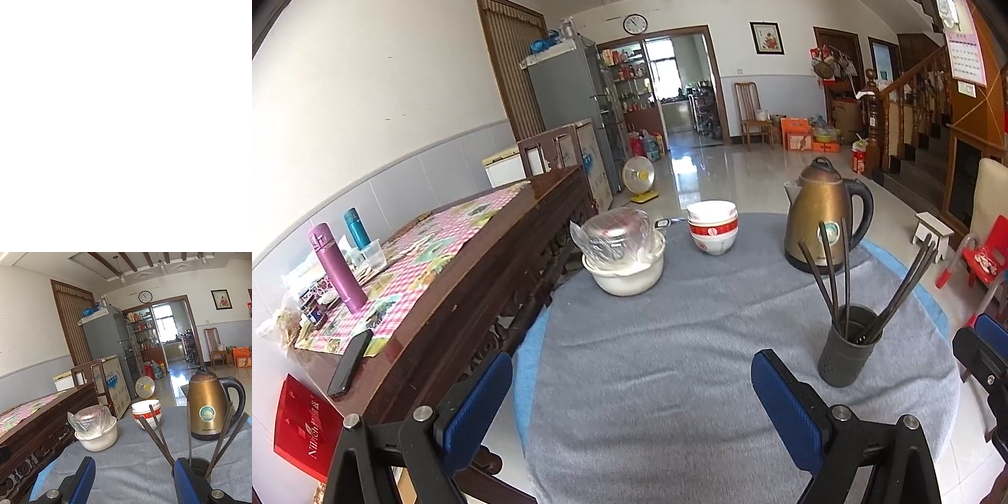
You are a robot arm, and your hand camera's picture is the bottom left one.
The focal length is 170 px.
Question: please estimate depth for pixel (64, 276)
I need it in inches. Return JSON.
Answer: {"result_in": 110.7}

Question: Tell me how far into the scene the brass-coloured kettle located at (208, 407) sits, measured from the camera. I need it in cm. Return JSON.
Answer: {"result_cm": 48.1}

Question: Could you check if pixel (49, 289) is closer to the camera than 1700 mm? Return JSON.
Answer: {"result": false}

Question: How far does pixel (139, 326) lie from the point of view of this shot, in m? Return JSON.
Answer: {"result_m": 4.679}

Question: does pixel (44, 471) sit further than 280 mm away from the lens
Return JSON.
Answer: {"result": true}

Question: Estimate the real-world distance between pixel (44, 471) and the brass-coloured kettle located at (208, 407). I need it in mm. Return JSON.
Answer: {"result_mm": 652}

